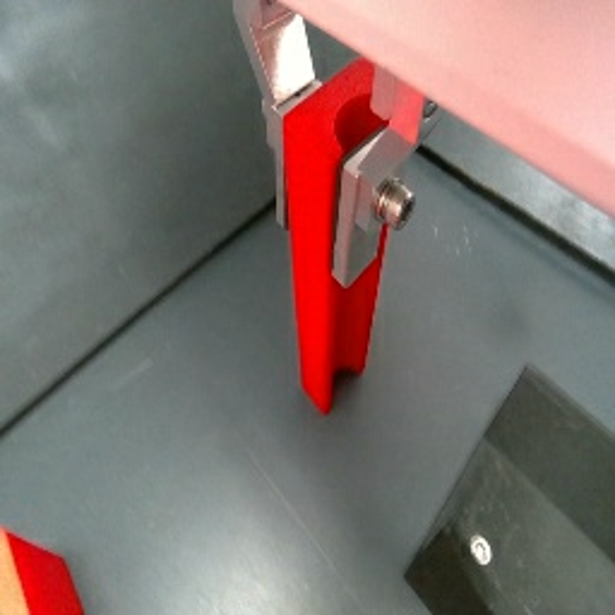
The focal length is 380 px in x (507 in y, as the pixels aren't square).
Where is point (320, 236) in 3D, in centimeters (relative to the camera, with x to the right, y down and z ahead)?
(0.7, -2.0, 13.7)

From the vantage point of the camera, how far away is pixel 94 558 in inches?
7.92

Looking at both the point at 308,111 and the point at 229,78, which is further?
the point at 229,78

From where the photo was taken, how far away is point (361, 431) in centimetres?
23.0

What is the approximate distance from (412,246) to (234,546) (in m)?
0.21

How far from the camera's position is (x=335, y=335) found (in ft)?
0.61

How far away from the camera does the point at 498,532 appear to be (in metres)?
0.20

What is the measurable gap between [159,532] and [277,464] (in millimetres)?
70

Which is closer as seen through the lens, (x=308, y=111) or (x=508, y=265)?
(x=308, y=111)

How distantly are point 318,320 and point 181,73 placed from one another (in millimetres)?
192

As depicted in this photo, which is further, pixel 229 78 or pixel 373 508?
pixel 229 78

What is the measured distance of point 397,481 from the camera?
215 millimetres

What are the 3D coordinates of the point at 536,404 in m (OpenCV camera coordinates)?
(0.129, 0.039, 0.203)

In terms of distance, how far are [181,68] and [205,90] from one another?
0.02 m

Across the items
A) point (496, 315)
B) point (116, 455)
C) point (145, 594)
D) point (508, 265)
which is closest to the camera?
point (145, 594)

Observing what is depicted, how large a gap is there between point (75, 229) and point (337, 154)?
20.6 centimetres

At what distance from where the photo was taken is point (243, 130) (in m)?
0.30

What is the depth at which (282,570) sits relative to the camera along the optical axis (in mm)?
197

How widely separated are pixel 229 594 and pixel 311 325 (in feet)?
0.37

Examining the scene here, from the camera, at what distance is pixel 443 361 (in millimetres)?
250

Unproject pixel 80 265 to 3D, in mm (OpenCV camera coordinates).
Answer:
(-146, -22, 247)

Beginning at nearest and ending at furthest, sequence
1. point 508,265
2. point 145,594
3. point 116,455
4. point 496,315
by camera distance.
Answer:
point 145,594, point 116,455, point 496,315, point 508,265

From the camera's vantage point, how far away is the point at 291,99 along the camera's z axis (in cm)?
13.2
